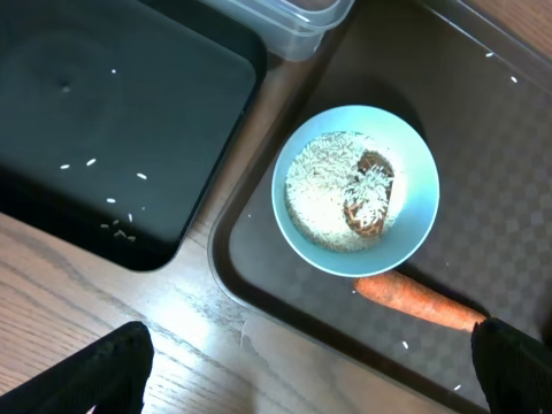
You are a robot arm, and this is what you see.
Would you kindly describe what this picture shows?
A light blue bowl of white rice-like grains with a brown object in it sits on a dark tray beside a carrot, with a black tray and a clear plastic container nearby.
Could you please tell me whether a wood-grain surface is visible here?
Yes, a wood-grain surface is visible.
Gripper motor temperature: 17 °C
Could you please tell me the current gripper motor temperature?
The gripper motor temperature is 17 °C.
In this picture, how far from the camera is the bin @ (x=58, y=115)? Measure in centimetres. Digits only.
29.8
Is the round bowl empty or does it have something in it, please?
It has something in it.
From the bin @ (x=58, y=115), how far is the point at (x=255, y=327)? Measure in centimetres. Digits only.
22.4
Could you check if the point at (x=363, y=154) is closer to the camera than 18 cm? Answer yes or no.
no
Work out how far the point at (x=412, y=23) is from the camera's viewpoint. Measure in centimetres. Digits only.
30.1
